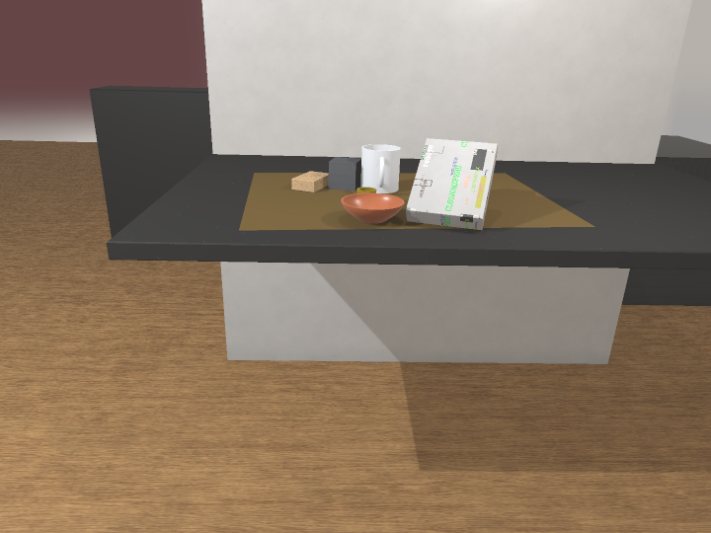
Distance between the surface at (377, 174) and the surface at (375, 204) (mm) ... 147
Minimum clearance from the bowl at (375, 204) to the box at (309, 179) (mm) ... 155
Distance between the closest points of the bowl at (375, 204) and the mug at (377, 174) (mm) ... 95
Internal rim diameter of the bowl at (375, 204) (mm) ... 102
